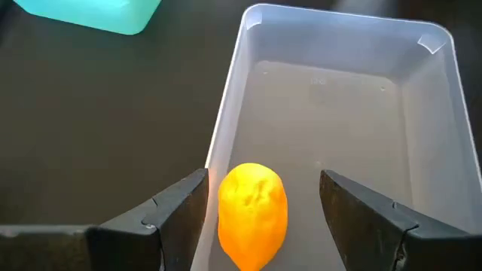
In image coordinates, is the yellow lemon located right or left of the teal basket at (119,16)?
right

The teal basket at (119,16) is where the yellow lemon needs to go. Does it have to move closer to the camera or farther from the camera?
farther

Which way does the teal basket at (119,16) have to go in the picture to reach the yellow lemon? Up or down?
down

